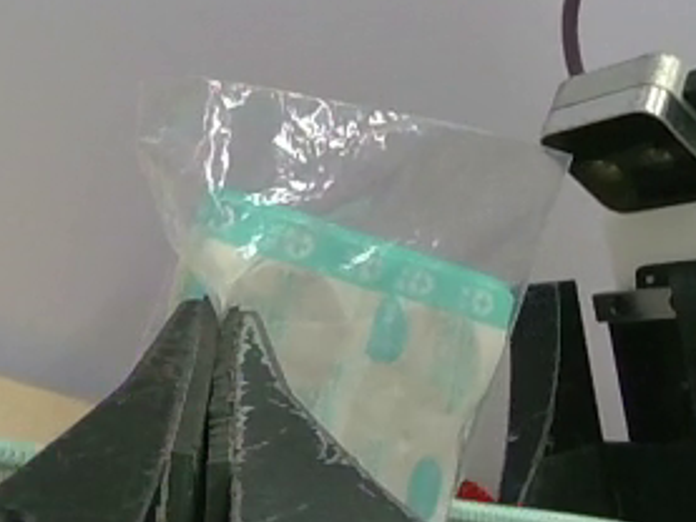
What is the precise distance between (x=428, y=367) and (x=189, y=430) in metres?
0.087

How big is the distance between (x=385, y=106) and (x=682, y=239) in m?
0.403

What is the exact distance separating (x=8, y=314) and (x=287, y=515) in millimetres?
700

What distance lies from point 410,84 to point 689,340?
42.5 centimetres

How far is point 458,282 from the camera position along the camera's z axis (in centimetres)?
18.1

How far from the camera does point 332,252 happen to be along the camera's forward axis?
6.43 inches

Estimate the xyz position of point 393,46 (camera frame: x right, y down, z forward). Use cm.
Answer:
(3.1, -14.9, 67.1)

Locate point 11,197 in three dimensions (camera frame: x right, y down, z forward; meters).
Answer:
(-0.245, -0.046, 0.695)

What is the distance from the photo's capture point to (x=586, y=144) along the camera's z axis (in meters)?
0.291

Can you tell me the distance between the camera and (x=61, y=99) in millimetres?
671

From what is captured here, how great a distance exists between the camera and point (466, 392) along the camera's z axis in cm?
18.5

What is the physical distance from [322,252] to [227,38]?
20.85 inches

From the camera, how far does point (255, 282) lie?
154mm

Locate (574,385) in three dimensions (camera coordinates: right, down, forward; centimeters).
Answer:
(6.6, 3.6, 29.8)

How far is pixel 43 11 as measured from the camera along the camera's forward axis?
0.647 metres

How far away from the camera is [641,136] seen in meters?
0.281

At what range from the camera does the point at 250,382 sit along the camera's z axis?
11.1cm
